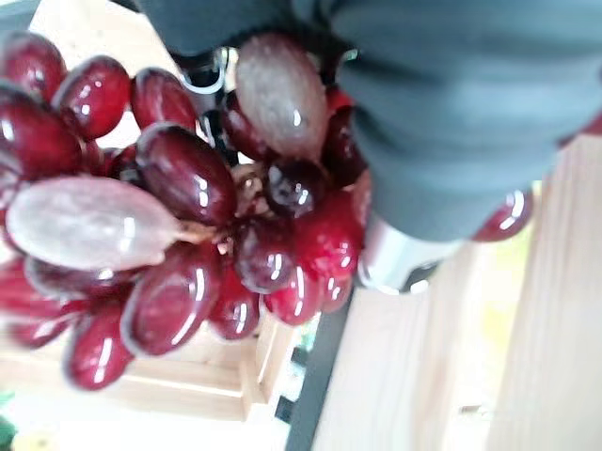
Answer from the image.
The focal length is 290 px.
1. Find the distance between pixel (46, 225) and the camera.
2 inches.
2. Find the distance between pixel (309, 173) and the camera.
3 inches.
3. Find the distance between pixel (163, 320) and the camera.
3 inches.
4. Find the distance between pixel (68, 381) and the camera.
3 inches.
